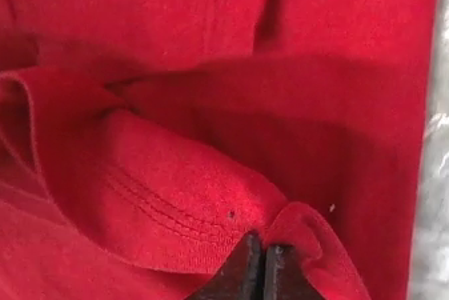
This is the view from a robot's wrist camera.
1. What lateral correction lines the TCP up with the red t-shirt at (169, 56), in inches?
1.6 inches left
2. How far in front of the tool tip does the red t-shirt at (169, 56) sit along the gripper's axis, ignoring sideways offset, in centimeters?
8.7 centimeters
